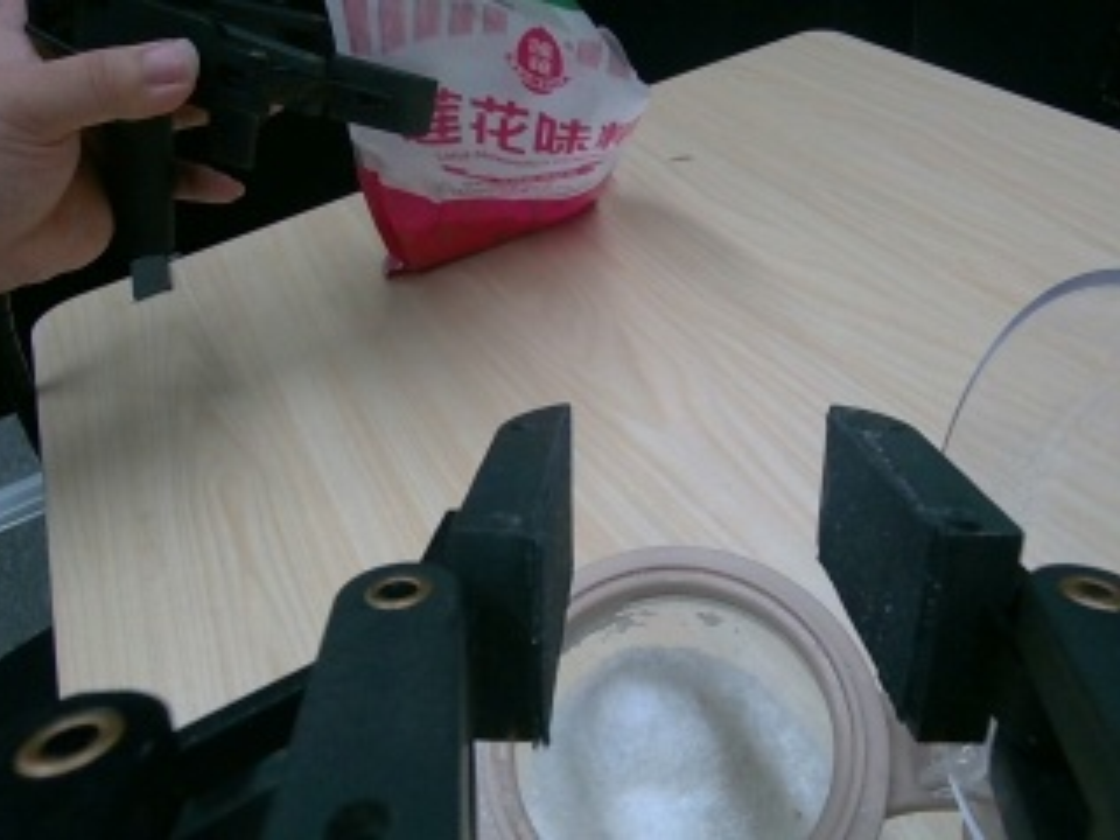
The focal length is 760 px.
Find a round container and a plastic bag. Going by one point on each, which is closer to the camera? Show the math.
Round container: pixel (722, 719), depth ≈ 17.1 cm
Plastic bag: pixel (502, 173), depth ≈ 37.0 cm
Compare the depths: 17.1 < 37.0
Answer: round container
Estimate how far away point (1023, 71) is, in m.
1.41
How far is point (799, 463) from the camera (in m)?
0.30
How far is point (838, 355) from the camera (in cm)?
34.4
